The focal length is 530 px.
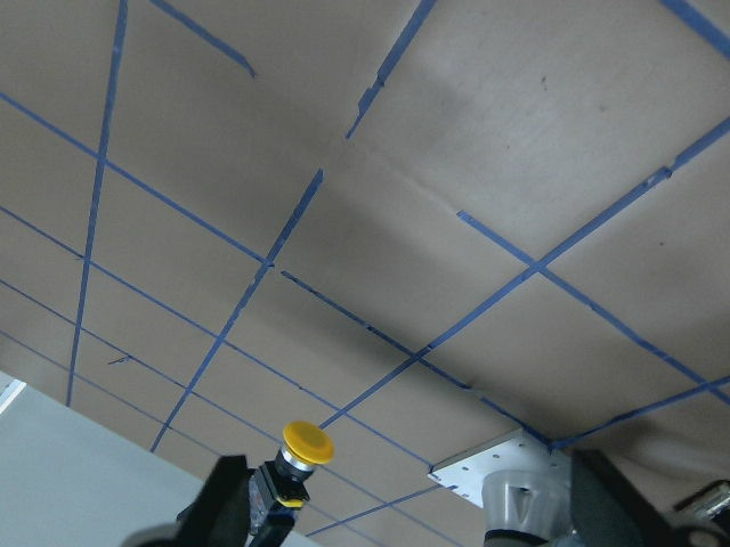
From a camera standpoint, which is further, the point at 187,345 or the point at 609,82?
the point at 187,345

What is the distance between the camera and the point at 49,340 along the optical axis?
1093mm

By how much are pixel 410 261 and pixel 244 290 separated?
0.267m

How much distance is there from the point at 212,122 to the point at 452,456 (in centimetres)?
64.6

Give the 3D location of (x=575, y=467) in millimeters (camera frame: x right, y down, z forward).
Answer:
(55, 52, 141)

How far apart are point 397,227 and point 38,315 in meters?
0.817

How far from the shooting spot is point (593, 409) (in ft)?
2.248

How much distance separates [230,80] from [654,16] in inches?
14.37

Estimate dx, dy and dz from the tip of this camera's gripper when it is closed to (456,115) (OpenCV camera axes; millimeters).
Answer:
(67, -197, 307)

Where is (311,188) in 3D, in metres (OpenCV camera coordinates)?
(-0.061, -0.093, 0.580)

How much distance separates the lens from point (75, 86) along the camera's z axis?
58.7cm

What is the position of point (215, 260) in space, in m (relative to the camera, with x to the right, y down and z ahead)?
(-0.208, -0.018, 0.724)

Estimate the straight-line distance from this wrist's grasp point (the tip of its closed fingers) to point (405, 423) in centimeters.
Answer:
72.8

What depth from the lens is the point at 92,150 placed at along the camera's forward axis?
65.1 cm

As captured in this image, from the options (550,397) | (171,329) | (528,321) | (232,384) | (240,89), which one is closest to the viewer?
(240,89)

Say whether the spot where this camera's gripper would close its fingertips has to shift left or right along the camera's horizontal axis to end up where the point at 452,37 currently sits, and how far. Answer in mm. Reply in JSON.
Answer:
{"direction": "right", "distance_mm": 56}

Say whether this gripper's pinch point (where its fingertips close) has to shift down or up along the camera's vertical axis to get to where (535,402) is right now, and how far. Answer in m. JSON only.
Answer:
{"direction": "down", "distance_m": 0.117}

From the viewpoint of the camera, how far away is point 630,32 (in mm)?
381

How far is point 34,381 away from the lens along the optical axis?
129.7 cm

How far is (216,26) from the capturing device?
483mm

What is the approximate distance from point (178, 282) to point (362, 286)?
303 millimetres

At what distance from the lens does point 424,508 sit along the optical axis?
3.511 ft

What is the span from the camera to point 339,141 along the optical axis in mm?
526

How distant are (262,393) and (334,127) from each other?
23.08 inches

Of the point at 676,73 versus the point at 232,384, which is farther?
the point at 232,384

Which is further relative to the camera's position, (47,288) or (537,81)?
(47,288)

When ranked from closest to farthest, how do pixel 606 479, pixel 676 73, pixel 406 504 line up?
pixel 606 479 → pixel 676 73 → pixel 406 504
